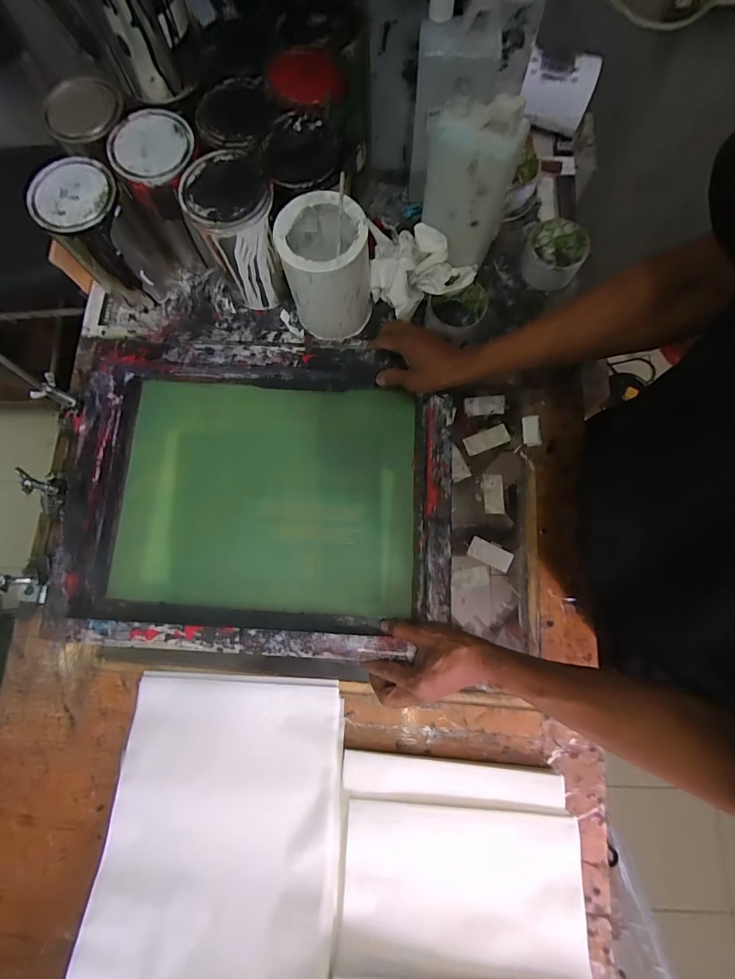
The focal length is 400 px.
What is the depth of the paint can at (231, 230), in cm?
54.5
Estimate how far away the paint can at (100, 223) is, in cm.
55.6
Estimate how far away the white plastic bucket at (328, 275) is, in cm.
53.8
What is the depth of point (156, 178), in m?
0.513
